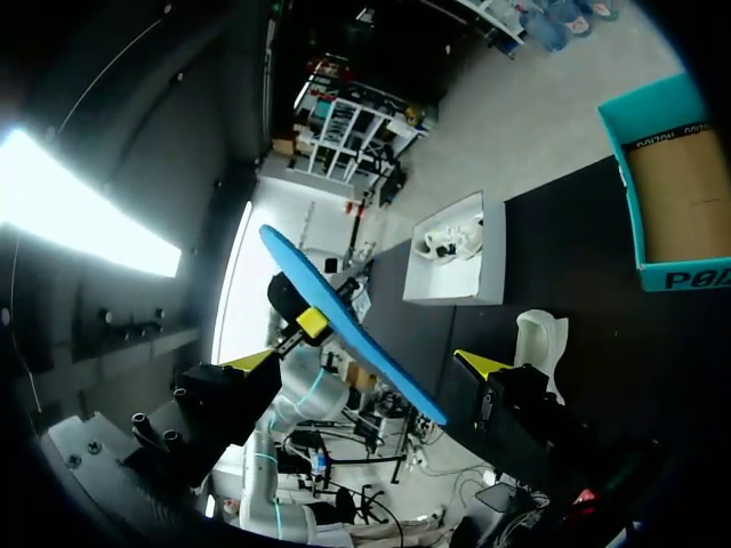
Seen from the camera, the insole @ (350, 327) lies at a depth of 19 centimeters.
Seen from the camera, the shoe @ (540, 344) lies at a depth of 35 centimeters.
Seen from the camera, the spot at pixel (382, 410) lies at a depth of 193 centimeters.
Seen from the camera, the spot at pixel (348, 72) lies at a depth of 260 centimeters.
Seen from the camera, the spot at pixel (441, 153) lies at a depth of 264 centimeters.
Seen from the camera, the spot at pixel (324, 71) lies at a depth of 257 centimeters.
